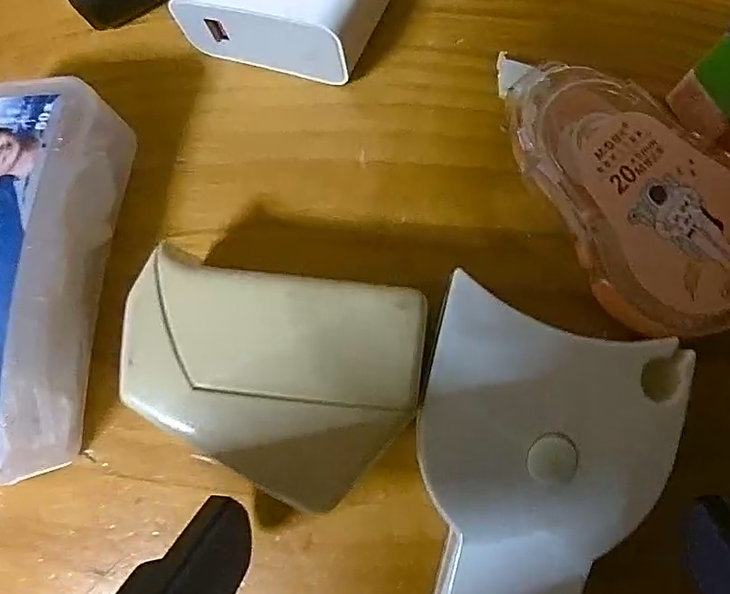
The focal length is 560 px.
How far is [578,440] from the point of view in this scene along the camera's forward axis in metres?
0.107

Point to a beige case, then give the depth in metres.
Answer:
(275,375), 0.106 metres

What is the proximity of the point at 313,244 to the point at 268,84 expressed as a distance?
0.048 meters

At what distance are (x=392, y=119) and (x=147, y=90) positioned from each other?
0.073 metres

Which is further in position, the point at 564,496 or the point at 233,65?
the point at 233,65

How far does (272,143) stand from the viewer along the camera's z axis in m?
0.142

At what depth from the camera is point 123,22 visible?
0.149 m

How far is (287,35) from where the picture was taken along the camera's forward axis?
122 millimetres

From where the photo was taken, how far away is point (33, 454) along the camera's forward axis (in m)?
0.113

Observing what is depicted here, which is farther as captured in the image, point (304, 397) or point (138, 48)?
point (138, 48)

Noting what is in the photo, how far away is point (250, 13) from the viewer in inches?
4.58

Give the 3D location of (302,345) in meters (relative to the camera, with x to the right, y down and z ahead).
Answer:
(-0.012, 0.009, 0.107)

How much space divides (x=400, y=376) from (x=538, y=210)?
5.9cm

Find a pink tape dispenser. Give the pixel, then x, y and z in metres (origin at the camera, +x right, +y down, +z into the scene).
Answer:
(651,211), at (0.062, -0.020, 0.111)

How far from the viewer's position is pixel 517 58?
0.140m

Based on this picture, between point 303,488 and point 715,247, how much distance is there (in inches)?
4.08

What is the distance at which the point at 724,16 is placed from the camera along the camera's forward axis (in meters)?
0.138

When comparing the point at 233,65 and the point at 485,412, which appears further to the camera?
the point at 233,65

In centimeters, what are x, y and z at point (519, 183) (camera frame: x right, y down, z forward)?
(3.8, -2.9, 13.6)
